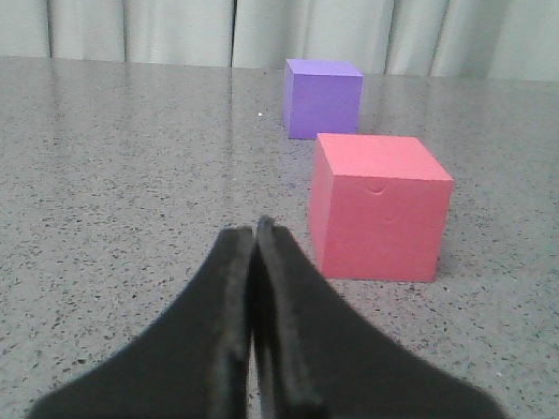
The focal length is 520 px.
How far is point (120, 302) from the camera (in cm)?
24.9
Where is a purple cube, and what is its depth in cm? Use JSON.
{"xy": [322, 94], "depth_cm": 45.6}
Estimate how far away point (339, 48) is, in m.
0.71
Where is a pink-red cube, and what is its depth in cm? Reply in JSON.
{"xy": [379, 200], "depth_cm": 25.9}
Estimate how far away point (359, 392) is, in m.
0.06
